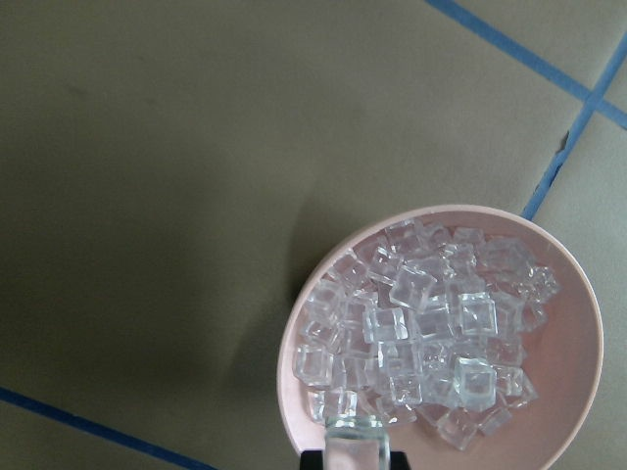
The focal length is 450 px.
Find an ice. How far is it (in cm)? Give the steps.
Pixel: (475, 377)
Edge pixels: (455, 384), (495, 384)
Apparent span = 495 − 455 = 40 px
Physical span ≈ 2.5 cm
Distance from the camera = focal length × physical span / apparent span = 450 × 2.5 / 40 = 28.1 cm
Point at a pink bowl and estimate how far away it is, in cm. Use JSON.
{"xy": [562, 362], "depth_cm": 30.7}
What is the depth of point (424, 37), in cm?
32.7
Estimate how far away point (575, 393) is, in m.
0.295
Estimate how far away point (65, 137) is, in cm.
31.4
